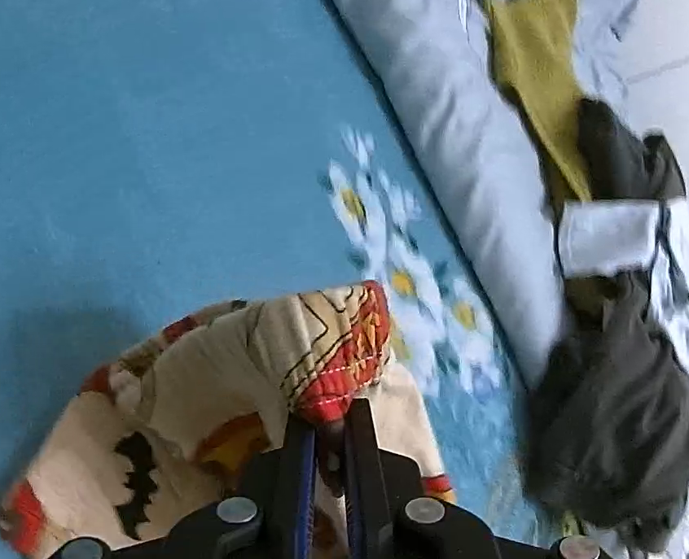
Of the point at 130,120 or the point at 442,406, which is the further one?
the point at 442,406

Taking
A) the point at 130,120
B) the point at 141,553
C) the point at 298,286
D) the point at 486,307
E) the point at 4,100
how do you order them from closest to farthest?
the point at 141,553 → the point at 4,100 → the point at 130,120 → the point at 298,286 → the point at 486,307

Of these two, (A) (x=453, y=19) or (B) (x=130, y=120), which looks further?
(A) (x=453, y=19)

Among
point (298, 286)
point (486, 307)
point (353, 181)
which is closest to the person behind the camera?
point (298, 286)

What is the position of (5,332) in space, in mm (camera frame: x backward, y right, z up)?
(-163, -133, -21)

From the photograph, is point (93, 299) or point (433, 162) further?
point (433, 162)

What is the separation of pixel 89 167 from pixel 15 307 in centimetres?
7.4

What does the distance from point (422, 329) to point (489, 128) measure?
0.580 feet

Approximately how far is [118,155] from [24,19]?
9.1cm

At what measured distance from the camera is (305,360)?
111 millimetres

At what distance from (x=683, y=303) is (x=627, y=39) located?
4.310 feet

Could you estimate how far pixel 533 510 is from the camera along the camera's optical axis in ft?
1.359

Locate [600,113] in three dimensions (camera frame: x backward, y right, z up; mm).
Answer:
(-488, 289, 184)

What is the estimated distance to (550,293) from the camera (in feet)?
1.388

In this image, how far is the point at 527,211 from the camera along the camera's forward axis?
1.386 ft

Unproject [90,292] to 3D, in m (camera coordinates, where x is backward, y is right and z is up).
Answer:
(-0.195, -0.108, -0.006)

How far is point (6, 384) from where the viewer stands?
16.0 cm

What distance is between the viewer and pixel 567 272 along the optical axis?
44.3 centimetres

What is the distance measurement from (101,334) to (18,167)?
0.083 metres

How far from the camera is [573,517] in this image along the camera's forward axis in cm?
47.9

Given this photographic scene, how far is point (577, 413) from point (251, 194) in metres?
0.319

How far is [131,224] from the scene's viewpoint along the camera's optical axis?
0.709ft

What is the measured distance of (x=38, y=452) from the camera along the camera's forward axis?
162mm
